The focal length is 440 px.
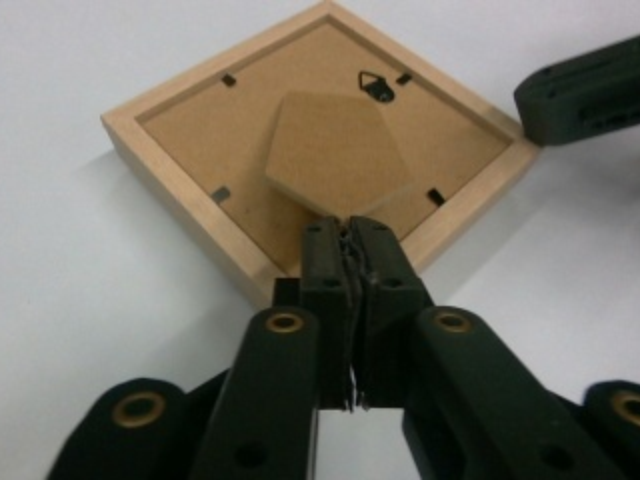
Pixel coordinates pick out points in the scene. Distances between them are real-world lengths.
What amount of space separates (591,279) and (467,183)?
6.7cm

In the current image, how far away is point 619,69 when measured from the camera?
13.7 cm

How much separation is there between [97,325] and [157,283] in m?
0.025

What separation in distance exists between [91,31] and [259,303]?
19.2cm

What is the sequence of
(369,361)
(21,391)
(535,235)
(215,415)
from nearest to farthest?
1. (215,415)
2. (369,361)
3. (21,391)
4. (535,235)

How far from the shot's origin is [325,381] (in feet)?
0.261

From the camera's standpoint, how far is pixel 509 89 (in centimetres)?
22.7

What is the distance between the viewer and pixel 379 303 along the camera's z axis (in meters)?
0.080

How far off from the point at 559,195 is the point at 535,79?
64 mm

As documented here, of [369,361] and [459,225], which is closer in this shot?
[369,361]

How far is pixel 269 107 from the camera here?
0.172m

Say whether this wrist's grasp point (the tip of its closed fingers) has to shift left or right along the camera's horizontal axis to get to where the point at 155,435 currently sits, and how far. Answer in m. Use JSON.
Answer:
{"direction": "left", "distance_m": 0.026}

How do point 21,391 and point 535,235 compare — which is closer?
point 21,391

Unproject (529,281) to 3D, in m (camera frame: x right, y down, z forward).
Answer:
(0.081, 0.016, 0.172)

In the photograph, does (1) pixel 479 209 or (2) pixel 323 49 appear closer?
(1) pixel 479 209

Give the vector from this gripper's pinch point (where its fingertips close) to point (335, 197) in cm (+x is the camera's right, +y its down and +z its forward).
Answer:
(-0.1, -2.0, 1.0)

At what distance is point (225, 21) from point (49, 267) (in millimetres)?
164

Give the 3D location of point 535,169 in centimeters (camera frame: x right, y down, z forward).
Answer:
(9.8, -3.2, 20.1)

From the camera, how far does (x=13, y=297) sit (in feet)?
0.506

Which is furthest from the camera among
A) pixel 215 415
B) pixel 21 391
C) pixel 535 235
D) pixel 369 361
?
pixel 535 235

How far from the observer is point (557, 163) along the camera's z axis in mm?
204

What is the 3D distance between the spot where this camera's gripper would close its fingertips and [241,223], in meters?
0.046

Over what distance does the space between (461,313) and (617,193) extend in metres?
0.164

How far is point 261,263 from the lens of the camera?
0.135m

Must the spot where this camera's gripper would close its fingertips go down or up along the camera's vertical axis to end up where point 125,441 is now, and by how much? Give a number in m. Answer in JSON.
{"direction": "down", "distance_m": 0.017}

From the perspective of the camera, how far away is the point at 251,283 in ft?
0.437

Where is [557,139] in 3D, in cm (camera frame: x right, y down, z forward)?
(8.2, -3.5, 15.4)
